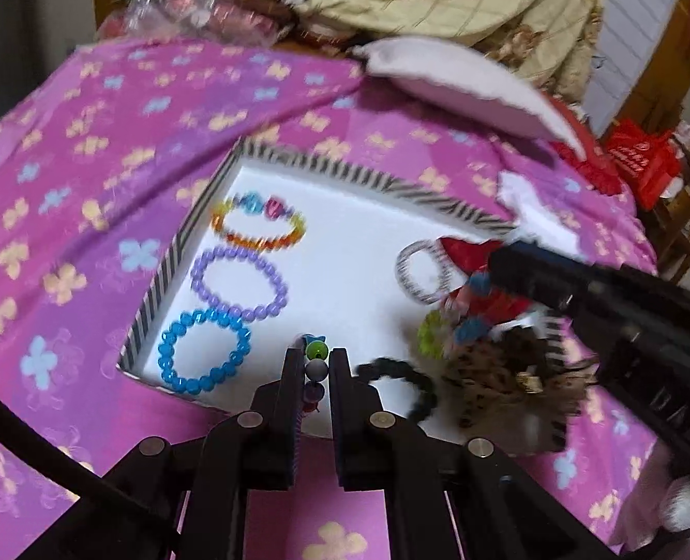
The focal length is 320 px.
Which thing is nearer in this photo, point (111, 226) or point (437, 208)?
point (111, 226)

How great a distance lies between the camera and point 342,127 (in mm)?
382

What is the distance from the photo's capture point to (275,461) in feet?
0.218

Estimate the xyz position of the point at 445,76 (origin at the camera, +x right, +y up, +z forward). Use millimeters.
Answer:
(146, 283, 363)

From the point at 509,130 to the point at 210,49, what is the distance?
588mm

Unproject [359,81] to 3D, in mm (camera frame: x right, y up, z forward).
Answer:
(30, 335, 462)

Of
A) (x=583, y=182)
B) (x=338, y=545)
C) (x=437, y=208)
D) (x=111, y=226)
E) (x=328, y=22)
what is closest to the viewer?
(x=338, y=545)

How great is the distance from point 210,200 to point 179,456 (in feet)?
0.721

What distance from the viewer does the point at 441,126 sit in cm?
46.1

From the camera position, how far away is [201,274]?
0.222m

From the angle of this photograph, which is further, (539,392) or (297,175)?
(297,175)

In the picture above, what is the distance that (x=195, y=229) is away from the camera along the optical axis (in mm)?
224

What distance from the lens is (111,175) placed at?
0.252 metres

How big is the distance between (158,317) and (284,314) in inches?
3.62

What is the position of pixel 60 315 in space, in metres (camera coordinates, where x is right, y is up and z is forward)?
(-0.221, -0.029, 0.173)

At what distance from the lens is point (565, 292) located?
3.71 inches

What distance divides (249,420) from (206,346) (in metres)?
0.142

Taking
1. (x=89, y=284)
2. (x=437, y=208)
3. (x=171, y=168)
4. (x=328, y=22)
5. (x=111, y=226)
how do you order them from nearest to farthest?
1. (x=89, y=284)
2. (x=111, y=226)
3. (x=171, y=168)
4. (x=437, y=208)
5. (x=328, y=22)

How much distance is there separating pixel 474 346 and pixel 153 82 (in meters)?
0.550

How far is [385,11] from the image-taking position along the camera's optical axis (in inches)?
22.83

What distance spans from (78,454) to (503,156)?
0.625 meters

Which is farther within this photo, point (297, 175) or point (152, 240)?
point (297, 175)

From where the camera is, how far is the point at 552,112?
1.372 ft
